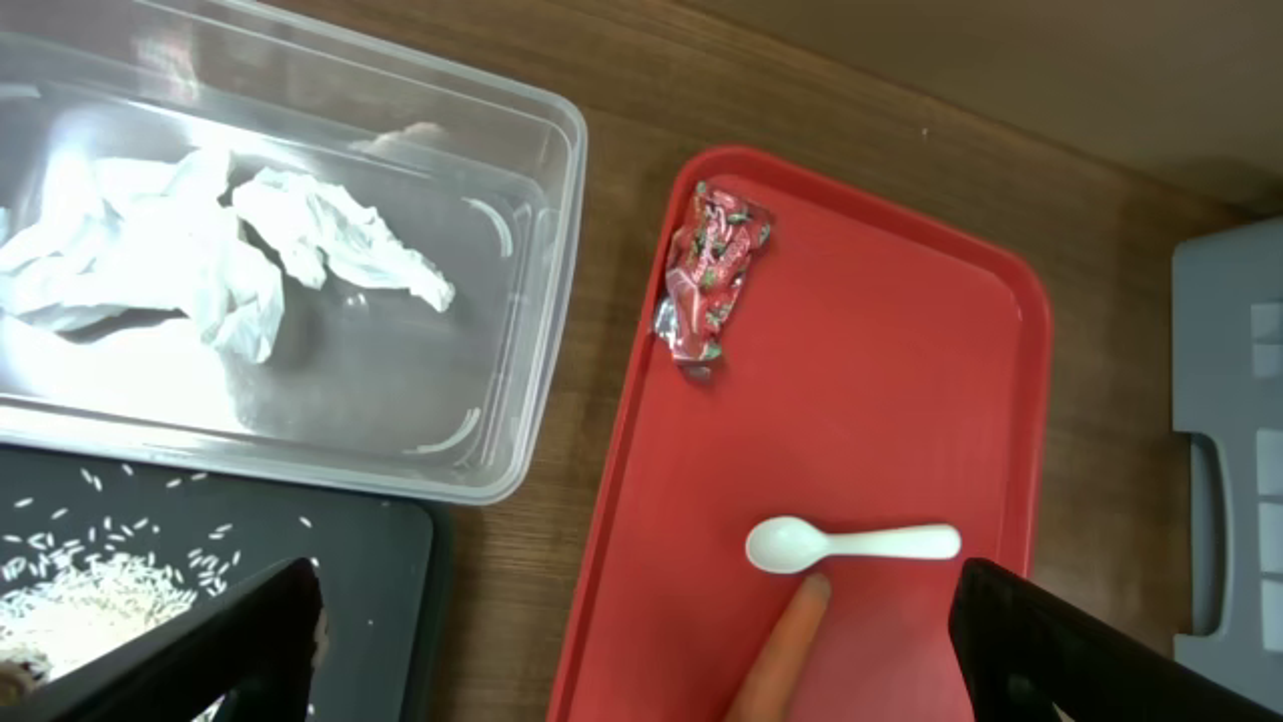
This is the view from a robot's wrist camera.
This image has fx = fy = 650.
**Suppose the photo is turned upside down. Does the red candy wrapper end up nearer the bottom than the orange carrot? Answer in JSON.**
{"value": "yes"}

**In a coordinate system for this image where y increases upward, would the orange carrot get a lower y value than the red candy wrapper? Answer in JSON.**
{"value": "yes"}

